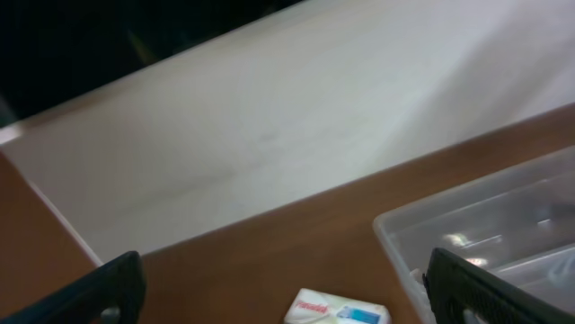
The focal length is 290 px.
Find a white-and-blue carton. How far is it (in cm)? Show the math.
Position in the image: (337, 310)
Endpoints: (290, 306), (384, 306)
Apparent size = 384 - 290 = 94 px
Actual size ≈ 12.1 cm
Distance from the camera = focal length * actual size / apparent size = 290 * 12.1 / 94 = 37.3 cm
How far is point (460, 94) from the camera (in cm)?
61.4
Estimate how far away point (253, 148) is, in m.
0.639
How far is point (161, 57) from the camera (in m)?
0.557
